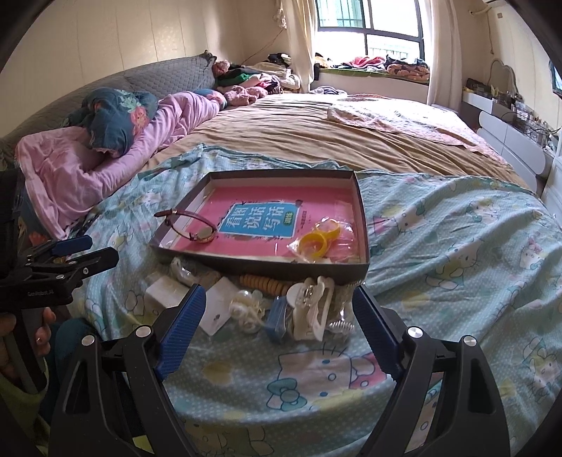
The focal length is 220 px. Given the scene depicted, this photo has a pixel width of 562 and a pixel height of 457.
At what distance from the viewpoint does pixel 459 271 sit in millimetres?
220

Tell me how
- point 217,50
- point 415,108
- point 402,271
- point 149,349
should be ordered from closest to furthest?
point 149,349
point 402,271
point 415,108
point 217,50

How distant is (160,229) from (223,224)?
10.8 cm

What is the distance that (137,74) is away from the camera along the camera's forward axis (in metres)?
1.065

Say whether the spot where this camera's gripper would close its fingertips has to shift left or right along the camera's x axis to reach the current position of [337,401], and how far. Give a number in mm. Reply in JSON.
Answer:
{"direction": "right", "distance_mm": 48}

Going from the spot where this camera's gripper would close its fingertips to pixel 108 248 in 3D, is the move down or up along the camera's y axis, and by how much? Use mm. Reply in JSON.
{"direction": "up", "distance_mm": 22}

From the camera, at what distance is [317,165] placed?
0.470 metres

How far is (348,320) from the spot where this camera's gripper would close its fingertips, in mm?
103

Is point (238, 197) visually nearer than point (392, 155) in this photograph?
Yes

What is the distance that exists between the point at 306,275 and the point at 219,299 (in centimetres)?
10.3

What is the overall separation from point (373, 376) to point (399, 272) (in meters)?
0.137

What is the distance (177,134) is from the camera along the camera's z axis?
35.68 inches

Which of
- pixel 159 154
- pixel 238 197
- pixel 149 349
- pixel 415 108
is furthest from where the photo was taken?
pixel 415 108

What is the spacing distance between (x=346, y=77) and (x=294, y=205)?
108.24 inches

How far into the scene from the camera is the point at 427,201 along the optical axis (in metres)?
0.314

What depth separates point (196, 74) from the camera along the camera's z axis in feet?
5.069

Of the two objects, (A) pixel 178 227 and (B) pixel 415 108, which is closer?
(A) pixel 178 227

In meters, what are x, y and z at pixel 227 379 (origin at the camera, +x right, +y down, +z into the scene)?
(-0.051, 0.147, 0.173)

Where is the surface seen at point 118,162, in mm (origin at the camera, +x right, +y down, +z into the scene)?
(-551, -236, 559)

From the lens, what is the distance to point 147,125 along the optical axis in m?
0.684

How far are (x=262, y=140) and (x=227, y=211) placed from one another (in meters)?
0.413

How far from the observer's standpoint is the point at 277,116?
94.0 cm

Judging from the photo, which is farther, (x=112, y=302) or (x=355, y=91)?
(x=355, y=91)

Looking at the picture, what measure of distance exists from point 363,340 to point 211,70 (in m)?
2.495

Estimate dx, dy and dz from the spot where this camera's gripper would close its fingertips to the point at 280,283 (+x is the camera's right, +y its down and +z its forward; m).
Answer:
(0.001, 0.023, 0.111)

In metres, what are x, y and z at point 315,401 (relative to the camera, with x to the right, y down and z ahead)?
(0.033, 0.152, 0.147)

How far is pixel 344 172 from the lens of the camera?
38.8cm
